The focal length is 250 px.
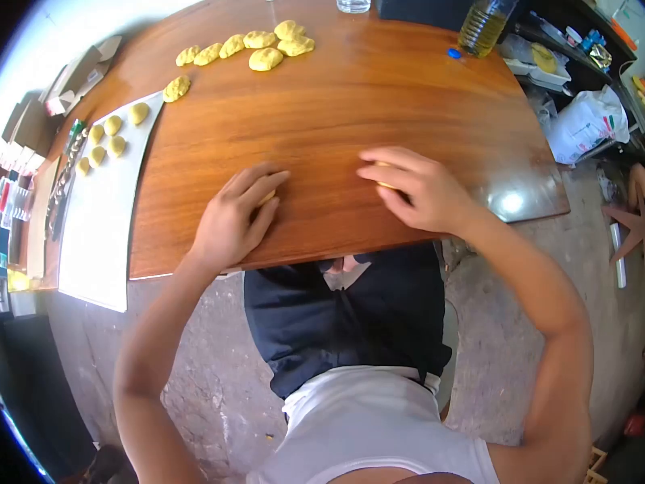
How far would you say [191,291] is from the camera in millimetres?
282

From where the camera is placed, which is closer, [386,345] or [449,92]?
[449,92]

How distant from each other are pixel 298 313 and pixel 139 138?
0.476 m

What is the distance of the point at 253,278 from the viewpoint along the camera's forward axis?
0.499m

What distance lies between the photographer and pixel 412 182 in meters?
0.265

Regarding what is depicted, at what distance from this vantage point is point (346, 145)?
0.327 meters

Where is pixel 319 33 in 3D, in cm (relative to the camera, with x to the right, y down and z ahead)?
(-1.7, -43.6, 38.4)

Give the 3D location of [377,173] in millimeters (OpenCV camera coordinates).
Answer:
(67, -84, 292)

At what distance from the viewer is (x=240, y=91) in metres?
0.356

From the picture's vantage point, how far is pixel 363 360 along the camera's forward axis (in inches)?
16.73

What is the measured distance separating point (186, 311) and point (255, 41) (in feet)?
1.625

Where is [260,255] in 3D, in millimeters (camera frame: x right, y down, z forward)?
(-83, 18, 324)

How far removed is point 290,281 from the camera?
0.493 metres

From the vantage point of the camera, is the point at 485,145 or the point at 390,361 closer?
the point at 485,145

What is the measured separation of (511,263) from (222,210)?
1.174 ft

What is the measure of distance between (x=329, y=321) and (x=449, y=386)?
42.7cm

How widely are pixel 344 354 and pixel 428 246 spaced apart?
287mm

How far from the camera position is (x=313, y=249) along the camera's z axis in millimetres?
317

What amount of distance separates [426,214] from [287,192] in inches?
7.08

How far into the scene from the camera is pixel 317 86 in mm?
349

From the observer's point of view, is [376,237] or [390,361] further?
[390,361]
